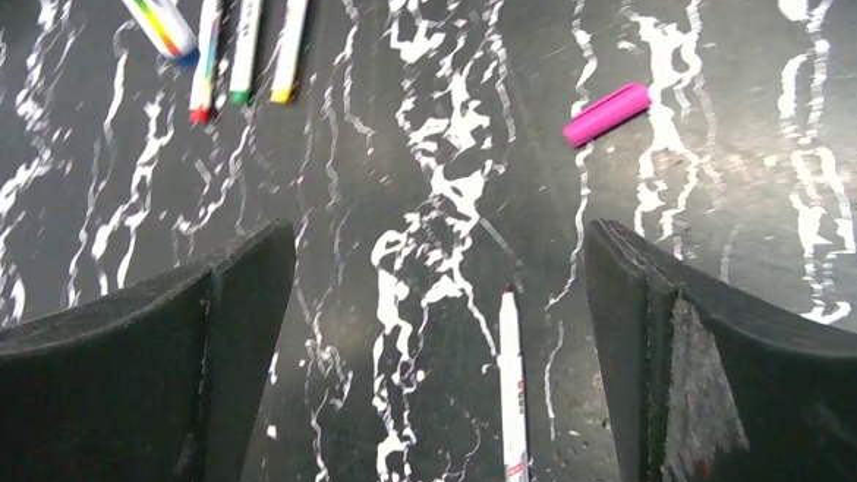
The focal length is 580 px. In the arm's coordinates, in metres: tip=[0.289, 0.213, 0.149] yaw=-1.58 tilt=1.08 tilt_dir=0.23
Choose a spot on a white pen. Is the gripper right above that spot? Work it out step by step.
White pen: pixel (509, 327)
Spot straight below the gripper: (560, 238)
Error right in the image ≈ -0.024 m
Error up in the image ≈ -0.041 m
Image right, in the arm's axes = (cos(yaw), sin(yaw)) = (cos(-1.58), sin(-1.58)) = (-0.009, -1.000)
Image up, in the arm's axes = (-sin(yaw), cos(yaw)) = (1.000, -0.009)
Move = error right * image right + error up * image up = -0.024 * (-0.009, -1.000) + (-0.041) * (1.000, -0.009) = (-0.041, 0.024) m
Goal = tip + move = (0.289, 0.213) + (-0.041, 0.024) = (0.248, 0.237) m
Length of the move = sqrt((-0.041)^2 + 0.024^2) = 0.048 m
Lined up (within 0.02 m)? 0.048 >= 0.02, so no
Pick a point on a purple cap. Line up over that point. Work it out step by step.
Purple cap: pixel (623, 104)
Spot straight below the gripper: (560, 238)
Error right in the image ≈ 0.033 m
Error up in the image ≈ 0.059 m
Image right, in the arm's axes = (cos(yaw), sin(yaw)) = (cos(-1.58), sin(-1.58)) = (-0.009, -1.000)
Image up, in the arm's axes = (-sin(yaw), cos(yaw)) = (1.000, -0.009)
Move = error right * image right + error up * image up = 0.033 * (-0.009, -1.000) + 0.059 * (1.000, -0.009) = (0.059, -0.034) m
Goal = tip + move = (0.289, 0.213) + (0.059, -0.034) = (0.348, 0.179) m
Length of the move = sqrt(0.059^2 + (-0.034)^2) = 0.068 m
Lined up before the move (within 0.02 m)? 0.068 >= 0.02, so no
